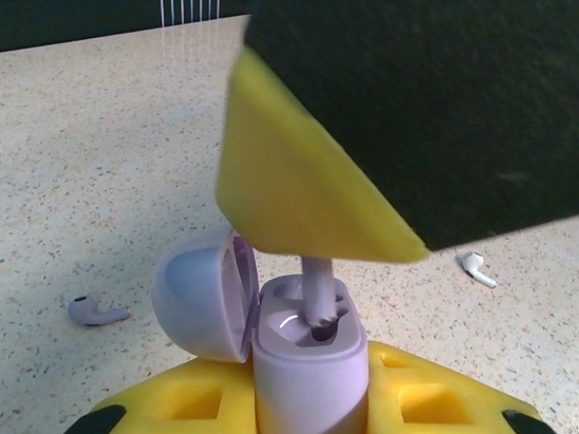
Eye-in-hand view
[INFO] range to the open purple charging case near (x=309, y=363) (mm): 64
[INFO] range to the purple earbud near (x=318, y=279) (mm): 74
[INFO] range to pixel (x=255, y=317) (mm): 80
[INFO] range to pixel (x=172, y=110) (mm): 440
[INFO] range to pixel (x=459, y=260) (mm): 332
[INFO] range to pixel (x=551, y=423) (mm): 236
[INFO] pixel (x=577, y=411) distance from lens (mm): 245
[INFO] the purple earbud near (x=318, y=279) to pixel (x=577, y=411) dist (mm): 266
